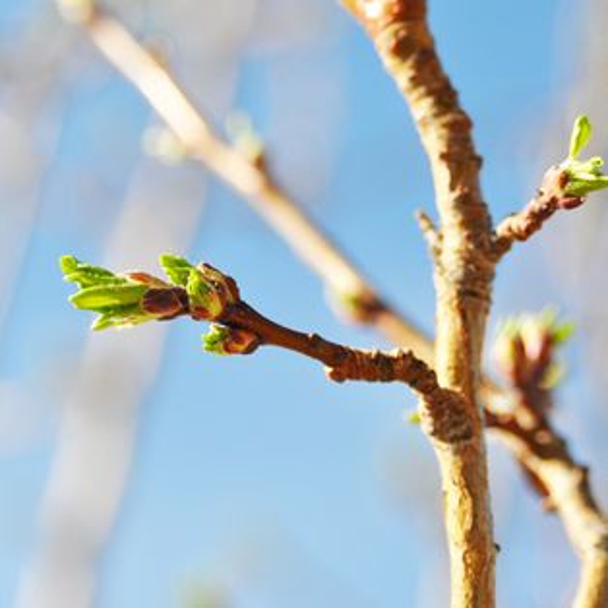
Question: i need the depth for the green sprout at pixel (x=159, y=299)
Report lengths in m. Return JSON.
Answer: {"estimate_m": 0.220}

Question: Find the depth of the thin twig at pixel (x=535, y=212). Report lengths in m. Return JSON.
Answer: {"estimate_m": 0.241}

Question: How far into the scene is the tree branch at pixel (x=254, y=330), counting from the camera? Report lengths in m. Return JSON.
Answer: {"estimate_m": 0.220}

Question: Please compute the straight-line distance between the thin twig at pixel (x=535, y=212) and the green new leaf at pixel (x=107, y=297). Report lengths in m. Return JSON.
Answer: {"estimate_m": 0.061}

